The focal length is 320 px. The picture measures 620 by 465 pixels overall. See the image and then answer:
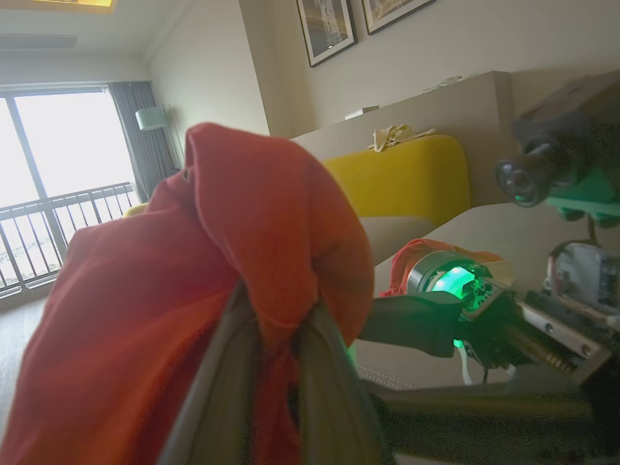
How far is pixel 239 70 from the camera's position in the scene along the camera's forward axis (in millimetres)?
2185

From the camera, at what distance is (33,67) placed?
93.62 inches

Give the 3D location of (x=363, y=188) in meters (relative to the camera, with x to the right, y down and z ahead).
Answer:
(0.239, -0.203, 1.461)

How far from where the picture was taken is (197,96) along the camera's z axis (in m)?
2.651

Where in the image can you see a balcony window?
(3,161)

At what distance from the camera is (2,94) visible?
2344 millimetres

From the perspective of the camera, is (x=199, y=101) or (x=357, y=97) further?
(x=199, y=101)

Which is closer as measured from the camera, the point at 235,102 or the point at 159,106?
the point at 235,102

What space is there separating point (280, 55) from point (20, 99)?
2321mm

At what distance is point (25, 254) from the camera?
2.513m

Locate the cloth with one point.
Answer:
(184,270)

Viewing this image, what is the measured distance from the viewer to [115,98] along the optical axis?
2874 millimetres

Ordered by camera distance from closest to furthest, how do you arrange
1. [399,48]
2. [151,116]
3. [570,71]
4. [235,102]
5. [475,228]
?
1. [475,228]
2. [570,71]
3. [399,48]
4. [235,102]
5. [151,116]

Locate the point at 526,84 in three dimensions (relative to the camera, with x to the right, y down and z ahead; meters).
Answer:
(0.927, -0.633, 1.373)

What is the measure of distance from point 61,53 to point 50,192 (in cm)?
124.1

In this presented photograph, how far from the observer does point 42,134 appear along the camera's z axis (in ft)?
8.472

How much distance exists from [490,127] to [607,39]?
1.703 ft

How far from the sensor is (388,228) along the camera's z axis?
45.76 inches

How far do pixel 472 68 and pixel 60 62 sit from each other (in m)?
3.212
